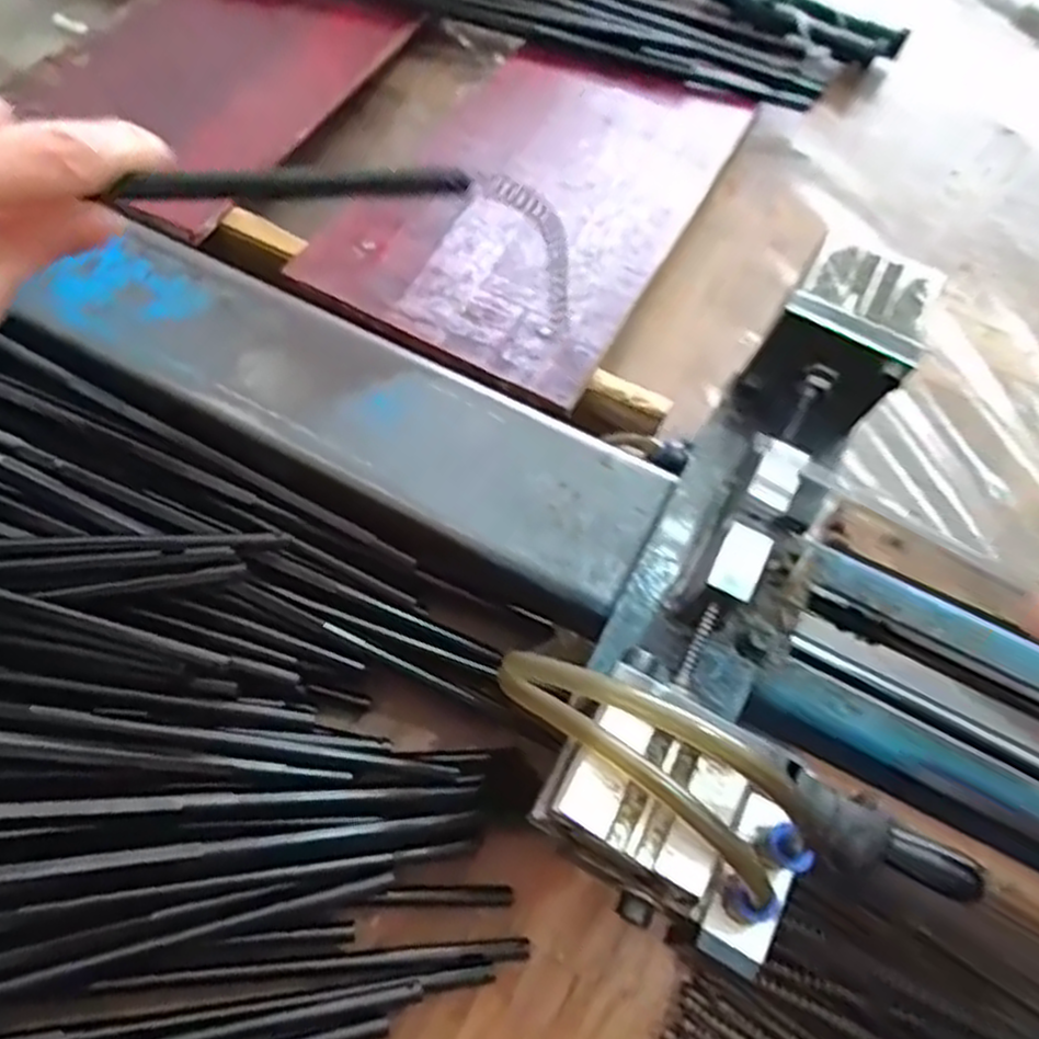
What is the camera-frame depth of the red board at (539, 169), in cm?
50.0
